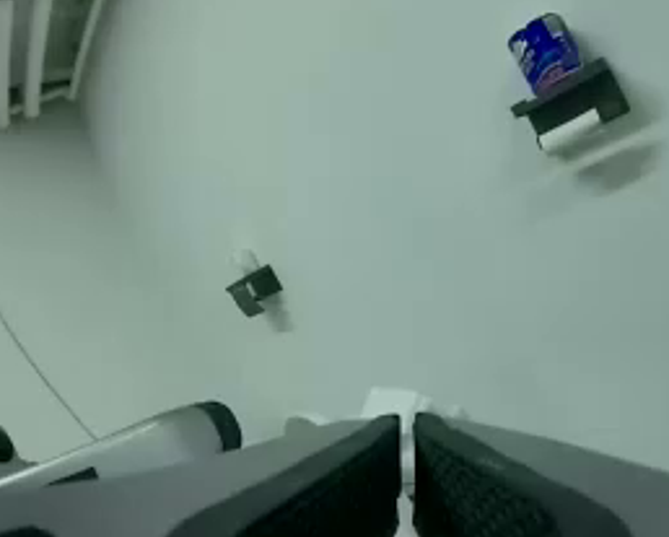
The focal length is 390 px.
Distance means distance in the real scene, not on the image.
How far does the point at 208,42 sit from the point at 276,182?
0.518 meters

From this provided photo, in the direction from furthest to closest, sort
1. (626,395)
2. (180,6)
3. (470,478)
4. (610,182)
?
(180,6)
(626,395)
(610,182)
(470,478)

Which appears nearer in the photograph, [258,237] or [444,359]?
[444,359]

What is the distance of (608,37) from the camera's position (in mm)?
473

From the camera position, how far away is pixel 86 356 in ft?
6.164

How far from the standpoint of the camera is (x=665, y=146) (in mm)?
480

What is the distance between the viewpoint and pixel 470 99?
26.82 inches

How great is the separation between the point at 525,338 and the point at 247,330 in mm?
1123

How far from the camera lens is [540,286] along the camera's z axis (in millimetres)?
735

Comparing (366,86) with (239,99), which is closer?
(366,86)

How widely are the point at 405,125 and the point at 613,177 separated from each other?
440 millimetres

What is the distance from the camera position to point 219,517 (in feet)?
0.222

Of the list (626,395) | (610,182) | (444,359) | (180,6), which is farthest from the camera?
(180,6)

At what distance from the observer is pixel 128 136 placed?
68.50 inches

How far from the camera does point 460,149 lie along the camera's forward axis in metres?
0.738

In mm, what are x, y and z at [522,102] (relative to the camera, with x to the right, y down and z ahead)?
(295, -264, 539)

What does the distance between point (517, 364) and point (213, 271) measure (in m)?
1.210

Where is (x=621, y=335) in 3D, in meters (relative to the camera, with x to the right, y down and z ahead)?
(0.564, 0.151, 0.655)

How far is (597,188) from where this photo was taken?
0.585 meters

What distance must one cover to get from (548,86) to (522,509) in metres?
0.613

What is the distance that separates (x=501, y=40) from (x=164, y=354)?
210.7 centimetres

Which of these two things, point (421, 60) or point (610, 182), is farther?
point (421, 60)

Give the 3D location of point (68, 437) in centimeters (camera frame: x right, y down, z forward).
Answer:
(-128.4, 81.6, 171.7)
